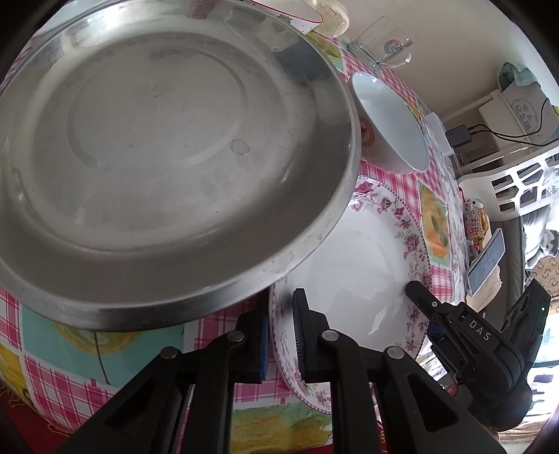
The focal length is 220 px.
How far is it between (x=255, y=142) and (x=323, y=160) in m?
0.04

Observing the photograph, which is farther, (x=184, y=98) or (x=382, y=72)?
(x=382, y=72)

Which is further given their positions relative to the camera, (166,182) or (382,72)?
(382,72)

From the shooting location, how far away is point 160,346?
0.09 meters

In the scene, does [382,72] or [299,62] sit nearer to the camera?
[299,62]

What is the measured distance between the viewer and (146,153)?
0.274 feet

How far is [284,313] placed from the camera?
0.12 metres

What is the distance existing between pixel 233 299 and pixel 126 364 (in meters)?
0.09

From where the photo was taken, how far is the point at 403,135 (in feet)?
0.61

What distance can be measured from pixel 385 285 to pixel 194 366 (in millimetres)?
168

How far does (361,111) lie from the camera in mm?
129

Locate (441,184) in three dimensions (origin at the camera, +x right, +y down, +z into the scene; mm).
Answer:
(309, -107, 312)

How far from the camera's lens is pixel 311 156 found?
113mm

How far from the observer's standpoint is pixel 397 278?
183mm

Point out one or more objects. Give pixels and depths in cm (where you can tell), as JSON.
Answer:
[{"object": "white floral-rimmed plate", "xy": [349, 262], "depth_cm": 15.4}, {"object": "white bowl", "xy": [388, 126], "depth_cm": 18.9}, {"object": "big steel plate", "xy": [157, 139], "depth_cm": 8.7}, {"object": "white basket", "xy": [516, 184]}]

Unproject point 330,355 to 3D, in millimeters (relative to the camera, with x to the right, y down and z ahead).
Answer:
(19, 43, 70)

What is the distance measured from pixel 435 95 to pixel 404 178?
52.3 cm

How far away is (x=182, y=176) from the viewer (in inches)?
3.57
